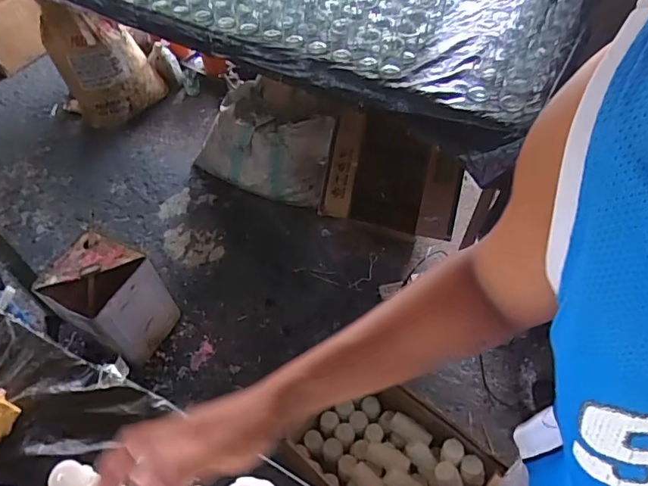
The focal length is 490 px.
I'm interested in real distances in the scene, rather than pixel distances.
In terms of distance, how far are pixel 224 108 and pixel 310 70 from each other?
2.033ft

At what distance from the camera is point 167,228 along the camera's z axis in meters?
1.740

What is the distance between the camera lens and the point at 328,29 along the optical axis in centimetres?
125.6

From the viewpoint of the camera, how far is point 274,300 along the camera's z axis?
1.586 meters

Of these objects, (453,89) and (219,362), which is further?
(219,362)

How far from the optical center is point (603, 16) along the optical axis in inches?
52.46

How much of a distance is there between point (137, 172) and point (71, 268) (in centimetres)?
70.8

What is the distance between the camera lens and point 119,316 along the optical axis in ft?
4.213

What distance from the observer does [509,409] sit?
137.8 cm

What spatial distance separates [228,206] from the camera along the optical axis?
178.6 cm

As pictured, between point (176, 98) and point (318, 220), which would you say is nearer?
point (318, 220)

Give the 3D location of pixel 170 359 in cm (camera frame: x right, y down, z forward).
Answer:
(-46.6, 35.4, 147.6)

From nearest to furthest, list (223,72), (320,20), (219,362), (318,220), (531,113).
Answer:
(531,113)
(320,20)
(219,362)
(318,220)
(223,72)

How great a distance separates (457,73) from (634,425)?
1.057 meters

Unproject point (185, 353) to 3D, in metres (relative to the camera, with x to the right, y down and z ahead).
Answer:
(-0.426, 0.338, 1.489)

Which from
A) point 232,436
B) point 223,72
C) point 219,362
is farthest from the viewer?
point 223,72

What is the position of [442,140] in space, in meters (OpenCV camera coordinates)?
(0.282, -0.244, 1.157)

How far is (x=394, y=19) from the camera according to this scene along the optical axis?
1267 millimetres

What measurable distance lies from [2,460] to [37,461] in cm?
5.7

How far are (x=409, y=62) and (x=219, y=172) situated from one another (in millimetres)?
861

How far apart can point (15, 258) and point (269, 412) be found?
1.186 meters

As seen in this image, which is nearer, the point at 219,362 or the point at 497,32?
the point at 497,32

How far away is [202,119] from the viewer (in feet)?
6.777
